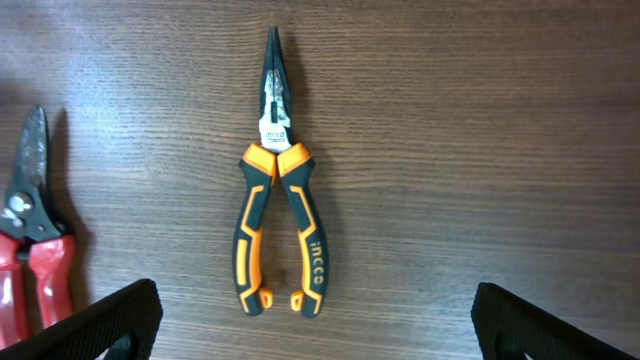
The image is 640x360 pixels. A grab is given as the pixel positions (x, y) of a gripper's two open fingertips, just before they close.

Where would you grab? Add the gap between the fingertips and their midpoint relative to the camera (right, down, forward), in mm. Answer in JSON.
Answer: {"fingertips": [[226, 175], [334, 176]], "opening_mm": 64, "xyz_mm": [-22, -2, 192]}

